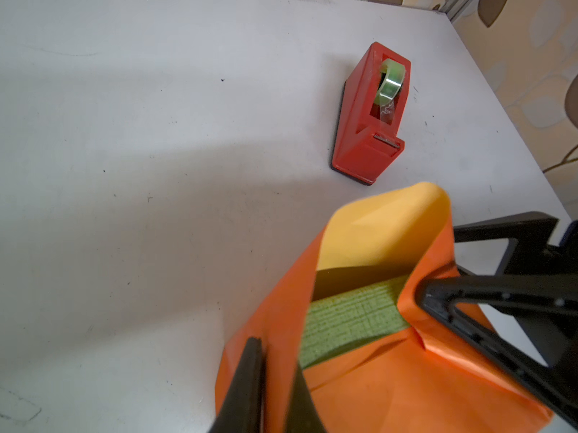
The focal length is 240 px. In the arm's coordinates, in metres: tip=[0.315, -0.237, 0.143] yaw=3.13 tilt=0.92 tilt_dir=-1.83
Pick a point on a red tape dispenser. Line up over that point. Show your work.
Red tape dispenser: pixel (368, 146)
Where the gripper would land: (221, 341)
Error right in the picture ≈ 0.135 m
Error up in the picture ≈ 0.178 m
Picture right, in the arm's axes = (cos(yaw), sin(yaw)) = (cos(3.13), sin(3.13)) = (-1.000, 0.012)
Picture up, in the arm's axes = (-sin(yaw), cos(yaw)) = (-0.012, -1.000)
Move = error right × picture right + error up × picture up = 0.135 × (-1.000, 0.012) + 0.178 × (-0.012, -1.000) = (-0.137, -0.176) m
Target = tip + move = (0.315, -0.237) + (-0.137, -0.176) = (0.178, -0.413) m
Distance to move = √((-0.137)² + (-0.176)²) = 0.223 m
Lined up before the move (within 0.02 m)? 0.223 ≥ 0.02, so no
